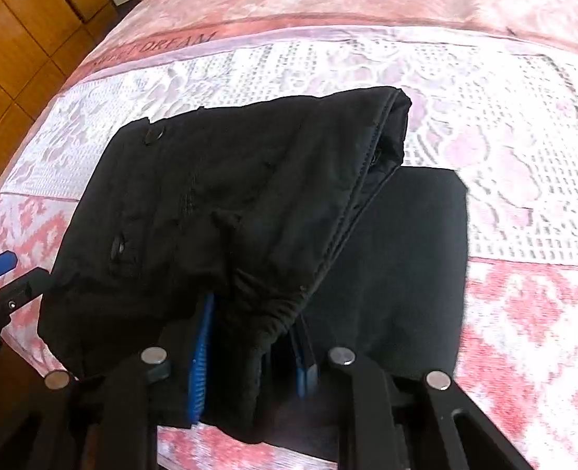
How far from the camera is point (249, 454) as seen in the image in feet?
0.649

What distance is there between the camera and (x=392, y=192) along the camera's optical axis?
8.71 inches

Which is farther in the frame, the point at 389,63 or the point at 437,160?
the point at 389,63

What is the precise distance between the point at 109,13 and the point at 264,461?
2.585 metres

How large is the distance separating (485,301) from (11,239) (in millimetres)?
675

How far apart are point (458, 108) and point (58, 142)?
682mm

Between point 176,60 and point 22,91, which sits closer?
point 176,60

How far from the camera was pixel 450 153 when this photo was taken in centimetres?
28.5

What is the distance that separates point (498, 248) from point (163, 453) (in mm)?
327

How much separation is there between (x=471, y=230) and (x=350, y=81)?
0.231 meters

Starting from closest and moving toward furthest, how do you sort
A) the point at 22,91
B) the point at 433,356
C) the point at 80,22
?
the point at 433,356 → the point at 22,91 → the point at 80,22

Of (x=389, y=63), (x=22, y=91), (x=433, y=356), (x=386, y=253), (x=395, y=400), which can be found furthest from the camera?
(x=22, y=91)

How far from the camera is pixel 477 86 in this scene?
1.023ft

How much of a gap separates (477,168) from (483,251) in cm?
8.6

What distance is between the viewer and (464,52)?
340mm

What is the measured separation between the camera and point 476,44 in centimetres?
34.5

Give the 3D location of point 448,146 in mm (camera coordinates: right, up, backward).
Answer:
(164, 86, -290)

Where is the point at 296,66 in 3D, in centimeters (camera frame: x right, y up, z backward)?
(1.5, 22.8, -39.7)

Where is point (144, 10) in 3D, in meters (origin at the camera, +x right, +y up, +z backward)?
(-0.471, 0.773, -0.823)

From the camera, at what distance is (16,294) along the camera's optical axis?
14.9cm

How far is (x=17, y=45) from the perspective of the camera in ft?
3.608

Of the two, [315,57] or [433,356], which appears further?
[315,57]

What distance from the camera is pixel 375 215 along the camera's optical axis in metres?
0.217
